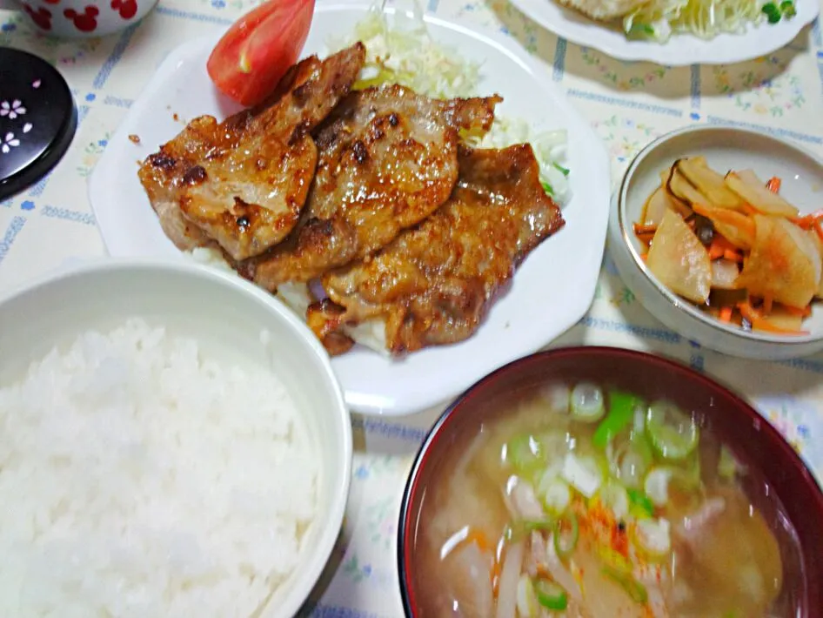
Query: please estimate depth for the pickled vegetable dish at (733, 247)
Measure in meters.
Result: 0.343
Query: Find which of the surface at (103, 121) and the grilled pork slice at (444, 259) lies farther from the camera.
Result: surface at (103, 121)
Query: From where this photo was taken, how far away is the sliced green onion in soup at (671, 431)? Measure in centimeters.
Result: 29.3
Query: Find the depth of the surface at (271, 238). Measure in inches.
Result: 12.2
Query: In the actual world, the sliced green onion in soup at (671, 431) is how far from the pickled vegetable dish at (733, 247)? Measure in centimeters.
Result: 9.5
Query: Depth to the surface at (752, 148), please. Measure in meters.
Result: 0.371
